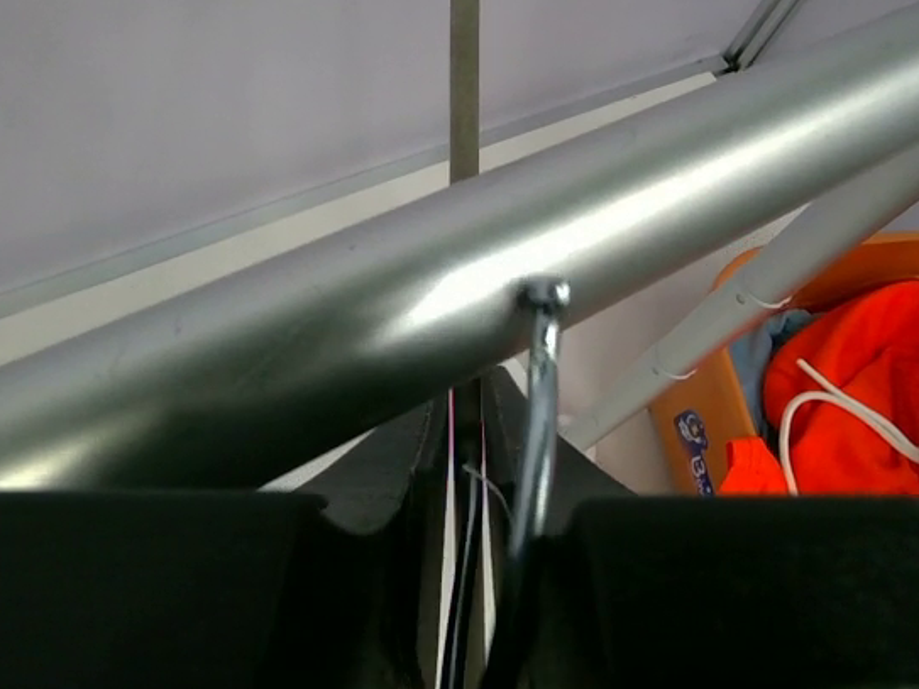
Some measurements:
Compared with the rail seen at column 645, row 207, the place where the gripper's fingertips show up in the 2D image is lower.
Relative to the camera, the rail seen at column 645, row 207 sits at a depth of 9cm.
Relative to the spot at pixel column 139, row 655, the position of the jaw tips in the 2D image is higher.
